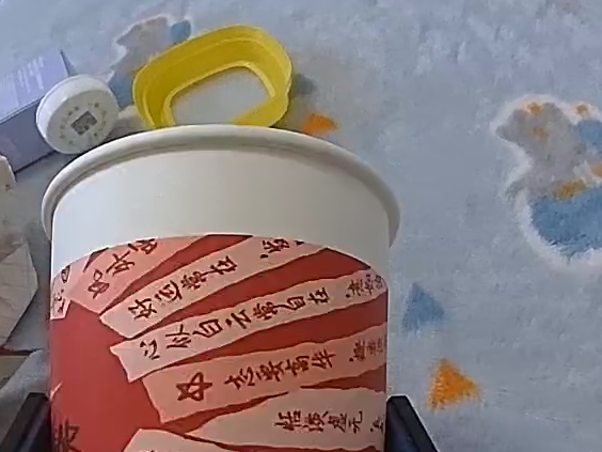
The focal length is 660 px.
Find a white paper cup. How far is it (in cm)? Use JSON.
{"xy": [219, 262], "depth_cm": 9.4}
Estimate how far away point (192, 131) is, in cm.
9.9
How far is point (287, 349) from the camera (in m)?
0.09
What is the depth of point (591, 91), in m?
0.25
